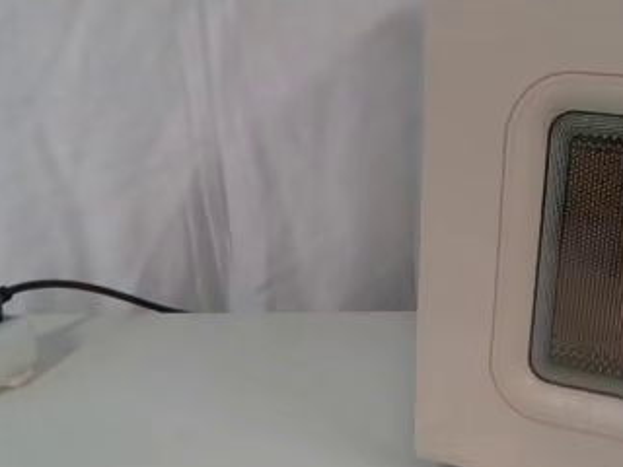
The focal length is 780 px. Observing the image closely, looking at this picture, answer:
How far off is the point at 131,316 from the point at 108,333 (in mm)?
39

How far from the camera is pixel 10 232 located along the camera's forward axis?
701 millimetres

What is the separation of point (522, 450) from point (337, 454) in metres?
0.104

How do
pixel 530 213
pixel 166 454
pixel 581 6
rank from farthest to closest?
pixel 166 454
pixel 530 213
pixel 581 6

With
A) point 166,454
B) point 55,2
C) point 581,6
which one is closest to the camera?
point 581,6

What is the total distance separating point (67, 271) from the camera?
2.322 ft

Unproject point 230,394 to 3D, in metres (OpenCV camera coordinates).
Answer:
(-0.051, 0.103, 0.501)

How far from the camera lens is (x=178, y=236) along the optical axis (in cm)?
69.8

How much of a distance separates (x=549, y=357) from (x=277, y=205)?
0.366 metres

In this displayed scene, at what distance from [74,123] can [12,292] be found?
0.166 metres

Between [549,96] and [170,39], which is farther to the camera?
[170,39]

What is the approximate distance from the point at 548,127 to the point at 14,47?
0.480 m

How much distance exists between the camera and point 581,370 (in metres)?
0.355

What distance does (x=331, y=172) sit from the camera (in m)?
0.678

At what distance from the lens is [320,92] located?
2.169 feet

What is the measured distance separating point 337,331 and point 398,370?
8.8 centimetres

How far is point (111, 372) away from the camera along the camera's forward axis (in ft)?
1.768

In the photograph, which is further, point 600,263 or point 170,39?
point 170,39

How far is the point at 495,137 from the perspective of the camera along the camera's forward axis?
0.333m

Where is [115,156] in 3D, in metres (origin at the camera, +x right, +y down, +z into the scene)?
(-0.158, -0.062, 0.682)

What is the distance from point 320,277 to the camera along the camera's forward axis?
704 millimetres

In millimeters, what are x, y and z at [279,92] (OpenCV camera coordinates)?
(-24, -115, 663)
